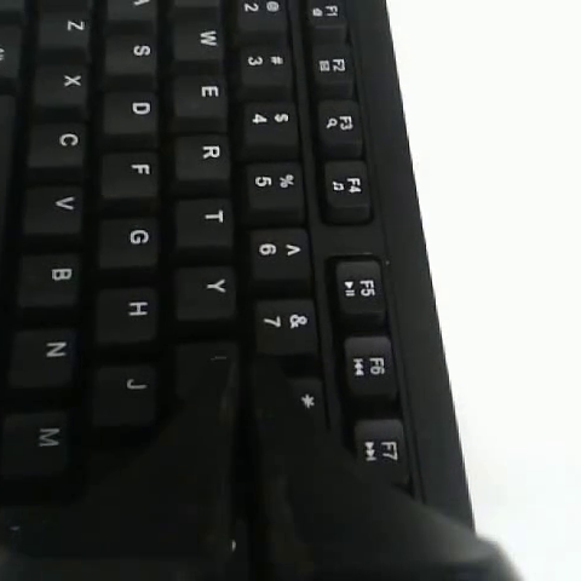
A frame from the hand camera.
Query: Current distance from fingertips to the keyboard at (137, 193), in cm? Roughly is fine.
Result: ~7 cm
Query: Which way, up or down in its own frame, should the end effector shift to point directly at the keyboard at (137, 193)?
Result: up
